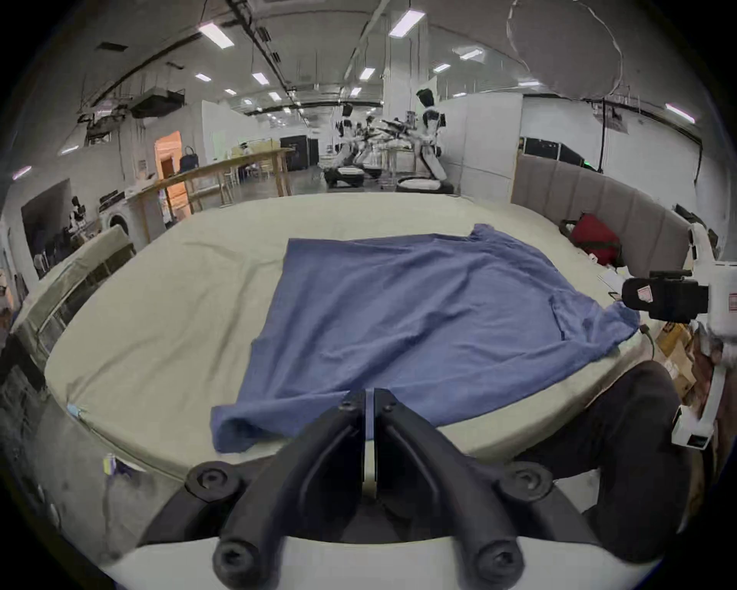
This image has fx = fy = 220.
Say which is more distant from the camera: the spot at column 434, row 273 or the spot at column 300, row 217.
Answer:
spot at column 300, row 217
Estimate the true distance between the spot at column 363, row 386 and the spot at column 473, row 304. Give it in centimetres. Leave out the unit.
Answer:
21.5
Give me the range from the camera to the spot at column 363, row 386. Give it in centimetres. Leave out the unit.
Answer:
21.1
